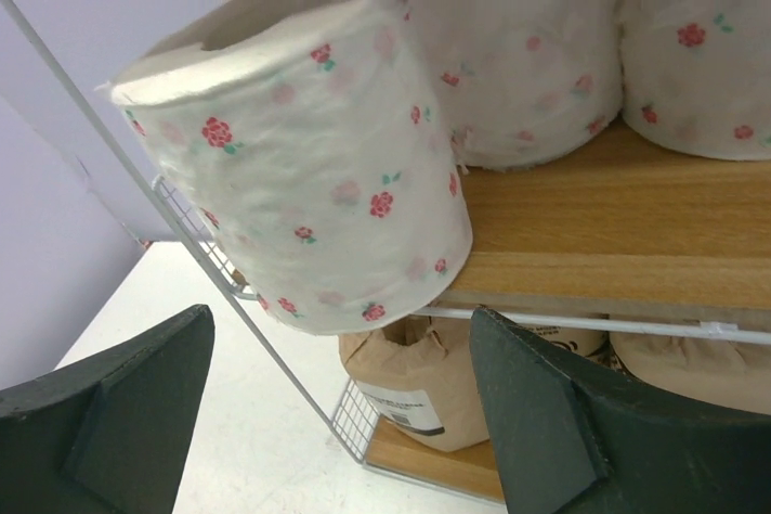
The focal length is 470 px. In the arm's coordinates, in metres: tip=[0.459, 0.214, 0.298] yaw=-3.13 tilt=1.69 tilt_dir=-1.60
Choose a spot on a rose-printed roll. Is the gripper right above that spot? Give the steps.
Rose-printed roll: pixel (288, 125)
Where the gripper would land: (385, 391)
Offset right in the picture ≈ 0.004 m
Offset up in the picture ≈ 0.026 m
Picture right, in the arm's axes = (cos(yaw), sin(yaw)) = (cos(-3.13), sin(-3.13)) = (-1.000, -0.012)
Picture up, in the arm's axes = (-sin(yaw), cos(yaw)) = (0.012, -1.000)
Move = offset right × picture right + offset up × picture up = 0.004 × (-1.000, -0.012) + 0.026 × (0.012, -1.000) = (-0.004, -0.026) m
Goal = tip + move = (0.459, 0.214) + (-0.004, -0.026) = (0.455, 0.188) m
Distance to move = √((-0.004)² + (-0.026)²) = 0.026 m
Lined up (within 0.02 m)? 0.026 ≥ 0.02, so no
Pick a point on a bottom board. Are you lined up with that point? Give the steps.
Bottom board: pixel (460, 471)
Where the gripper would land: (385, 391)
Offset right in the picture ≈ -0.007 m, ignoring height (the point only appears right of the landing spot because of the viewpoint)
Offset up in the picture ≈ 0.064 m, ignoring height (the point only appears below the landing spot because of the viewpoint)
Picture right, in the arm's axes = (cos(yaw), sin(yaw)) = (cos(-3.13), sin(-3.13)) = (-1.000, -0.012)
Picture up, in the arm's axes = (-sin(yaw), cos(yaw)) = (0.012, -1.000)
Move = offset right × picture right + offset up × picture up = -0.007 × (-1.000, -0.012) + 0.064 × (0.012, -1.000) = (0.008, -0.064) m
Goal = tip + move = (0.459, 0.214) + (0.008, -0.064) = (0.467, 0.150) m
Distance to move = √(0.008² + (-0.064)²) = 0.064 m
Lined up (within 0.02 m)? 0.064 ≥ 0.02, so no
